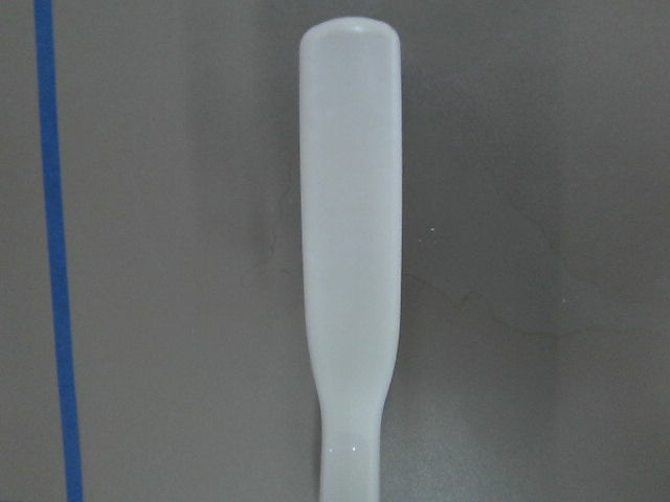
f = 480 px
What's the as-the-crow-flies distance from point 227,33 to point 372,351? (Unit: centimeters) Roughly 16.7 cm.
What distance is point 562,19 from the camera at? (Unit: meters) Its depth is about 0.218 m.
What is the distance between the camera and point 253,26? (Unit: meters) Maybe 0.235 m.
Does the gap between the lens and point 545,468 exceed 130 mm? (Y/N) Y
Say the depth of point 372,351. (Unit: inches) Estimated at 7.9 in.
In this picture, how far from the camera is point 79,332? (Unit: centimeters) The depth is 26.6 cm.
